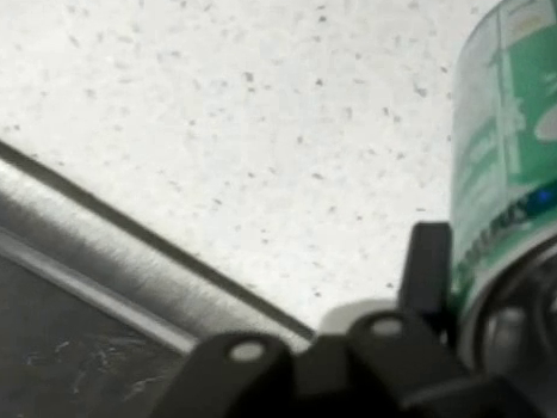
Would you say the surface at [432, 251] or the surface at [18, 413] is farther from the camera?
a: the surface at [432, 251]
b: the surface at [18, 413]

b

Would you say the surface at [173, 140] or the surface at [495, 35] is farther from the camera?
a: the surface at [173, 140]
b: the surface at [495, 35]

a

Would you say the surface at [38, 210] or the surface at [525, 268] is farther from the camera?
a: the surface at [38, 210]
b: the surface at [525, 268]

a

